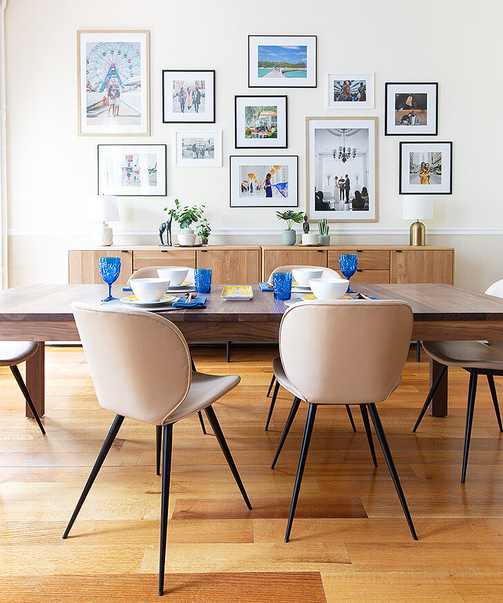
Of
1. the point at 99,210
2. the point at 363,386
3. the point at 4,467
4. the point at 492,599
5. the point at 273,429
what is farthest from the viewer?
the point at 99,210

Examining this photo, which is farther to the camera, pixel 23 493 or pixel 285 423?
pixel 285 423

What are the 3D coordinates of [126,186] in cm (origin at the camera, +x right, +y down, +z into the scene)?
(-113, -103, 475)

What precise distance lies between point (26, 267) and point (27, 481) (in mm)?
3111

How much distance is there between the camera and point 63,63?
4660 millimetres

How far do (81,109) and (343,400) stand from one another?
401 cm

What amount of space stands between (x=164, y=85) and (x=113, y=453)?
347cm

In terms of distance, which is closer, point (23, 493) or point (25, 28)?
point (23, 493)

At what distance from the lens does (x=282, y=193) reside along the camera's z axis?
4754mm

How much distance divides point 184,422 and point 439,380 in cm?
128

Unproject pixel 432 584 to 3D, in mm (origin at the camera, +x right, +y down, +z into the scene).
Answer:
(501, 784, 1463)

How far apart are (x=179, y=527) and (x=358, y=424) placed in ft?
4.08

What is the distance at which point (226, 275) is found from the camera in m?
4.30

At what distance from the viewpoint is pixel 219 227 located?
477 centimetres

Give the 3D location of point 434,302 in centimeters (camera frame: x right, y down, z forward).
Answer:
(72, 1, 209)

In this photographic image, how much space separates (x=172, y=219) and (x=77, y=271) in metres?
0.98

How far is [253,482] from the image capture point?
2.06 meters

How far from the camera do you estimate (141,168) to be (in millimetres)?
4727

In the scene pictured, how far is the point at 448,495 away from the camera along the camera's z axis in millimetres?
1964

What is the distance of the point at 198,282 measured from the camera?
2.37m

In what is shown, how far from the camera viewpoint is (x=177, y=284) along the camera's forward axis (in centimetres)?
252

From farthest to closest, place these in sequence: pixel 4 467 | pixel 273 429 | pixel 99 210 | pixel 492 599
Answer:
pixel 99 210, pixel 273 429, pixel 4 467, pixel 492 599

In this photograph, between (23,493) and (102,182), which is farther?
(102,182)
